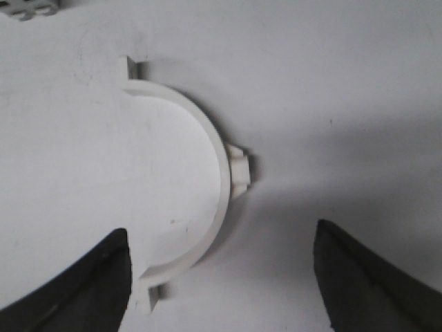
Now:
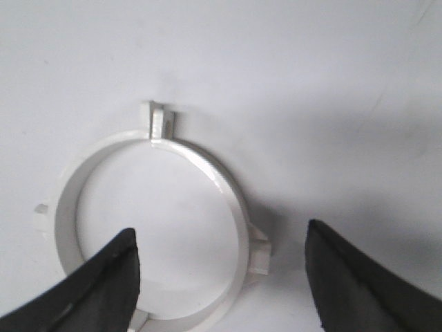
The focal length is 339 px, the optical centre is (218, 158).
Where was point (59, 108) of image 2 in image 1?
out of view
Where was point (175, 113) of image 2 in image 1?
out of view
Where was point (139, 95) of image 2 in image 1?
out of view
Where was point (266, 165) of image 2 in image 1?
out of view
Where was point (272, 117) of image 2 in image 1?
out of view
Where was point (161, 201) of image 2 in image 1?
out of view
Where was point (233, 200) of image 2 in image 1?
out of view
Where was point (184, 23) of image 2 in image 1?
out of view
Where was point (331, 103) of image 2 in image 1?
out of view
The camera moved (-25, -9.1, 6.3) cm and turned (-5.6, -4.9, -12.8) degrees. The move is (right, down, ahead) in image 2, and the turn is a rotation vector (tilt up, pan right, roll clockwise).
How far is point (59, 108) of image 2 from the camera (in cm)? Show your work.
Same point in image 1: out of view, so can't triangulate
Depth by eye ≈ 21.8 cm
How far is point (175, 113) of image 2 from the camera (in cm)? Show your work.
Same point in image 1: out of view, so can't triangulate
Depth by eye ≈ 20.5 cm
